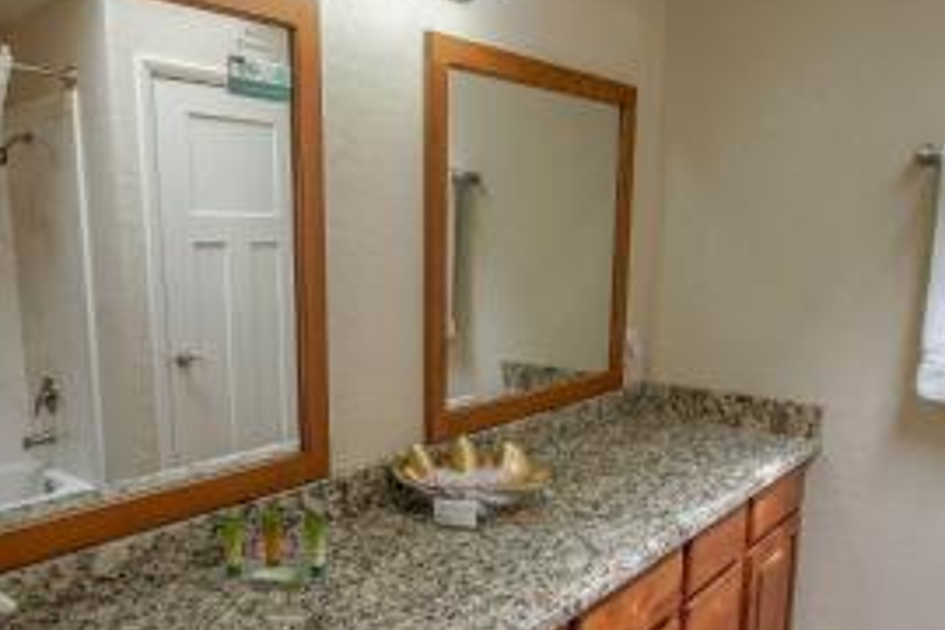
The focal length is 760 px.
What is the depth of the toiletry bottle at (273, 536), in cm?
136.1
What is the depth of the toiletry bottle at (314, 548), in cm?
135.8
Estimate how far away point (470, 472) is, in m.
1.648
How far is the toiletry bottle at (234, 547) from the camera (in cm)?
133.7
